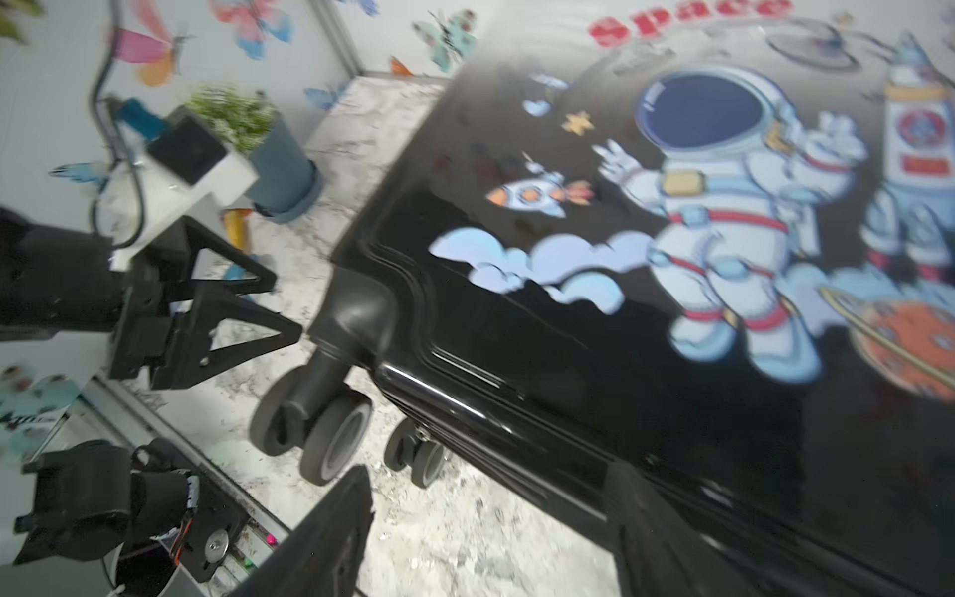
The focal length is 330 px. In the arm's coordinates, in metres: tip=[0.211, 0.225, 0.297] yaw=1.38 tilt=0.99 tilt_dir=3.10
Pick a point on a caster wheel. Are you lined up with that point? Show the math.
Caster wheel: pixel (333, 440)
Going straight down, the gripper lands at: (516, 491)
Error right in the image ≈ -0.104 m
Error up in the image ≈ 0.024 m
Image right, in the arm's axes = (cos(yaw), sin(yaw)) = (cos(1.38), sin(1.38)) = (0.190, 0.982)
Image up, in the arm's axes = (-sin(yaw), cos(yaw)) = (-0.982, 0.190)
Move = error right * image right + error up * image up = -0.104 * (0.190, 0.982) + 0.024 * (-0.982, 0.190) = (-0.043, -0.098) m
Goal = tip + move = (0.211, 0.225) + (-0.043, -0.098) = (0.168, 0.127) m
Length of the move = sqrt((-0.043)^2 + (-0.098)^2) = 0.107 m
Lined up (within 0.02 m)? 0.107 >= 0.02, so no
